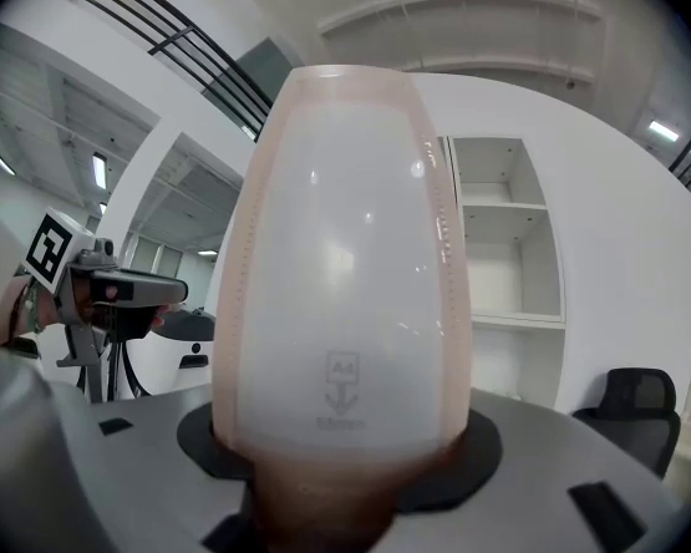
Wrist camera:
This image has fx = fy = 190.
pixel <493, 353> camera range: 20.3 inches
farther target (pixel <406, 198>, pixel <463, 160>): Pixel <463, 160>
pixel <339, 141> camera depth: 3.2 inches
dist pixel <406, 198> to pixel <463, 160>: 30.7 inches
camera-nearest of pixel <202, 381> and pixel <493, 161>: Pixel <493, 161>
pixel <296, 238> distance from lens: 2.7 inches
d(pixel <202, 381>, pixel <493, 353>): 51.3 inches
